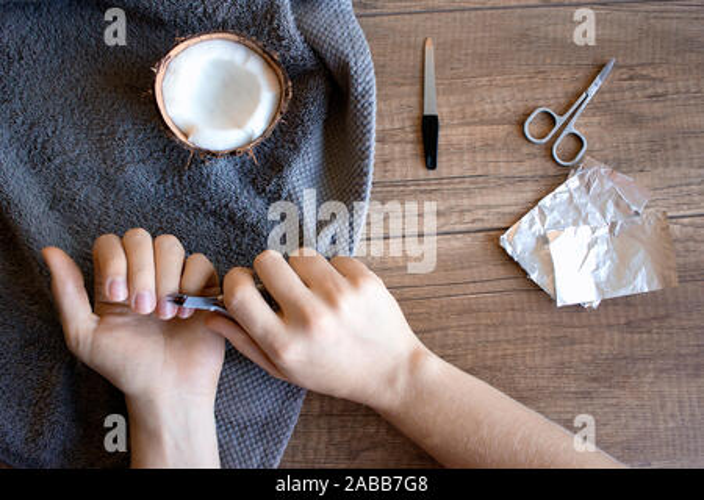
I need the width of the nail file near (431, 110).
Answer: about 1.2 centimeters
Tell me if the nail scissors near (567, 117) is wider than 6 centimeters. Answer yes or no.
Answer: no
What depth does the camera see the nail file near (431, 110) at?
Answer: about 79.9 centimeters
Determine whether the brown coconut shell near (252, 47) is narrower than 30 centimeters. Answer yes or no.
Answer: yes
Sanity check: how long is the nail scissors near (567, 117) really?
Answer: about 10.3 centimeters
